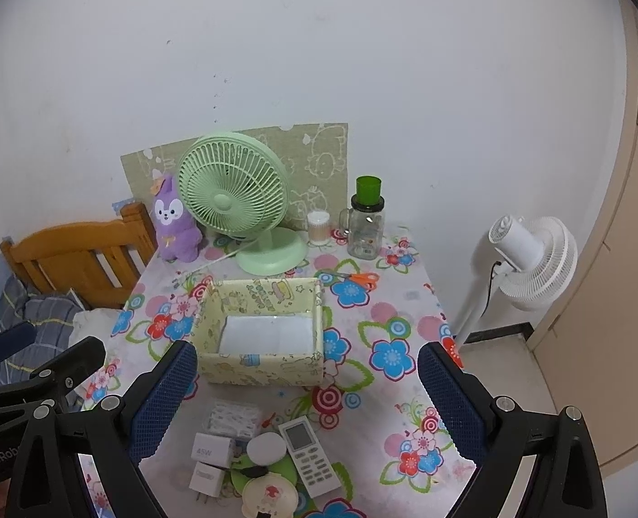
the spot at (355,383) z-depth: 41.4 centimeters
the spot at (378,227) observed depth: 59.8 centimeters
depth at the spot at (410,119): 58.3 centimeters
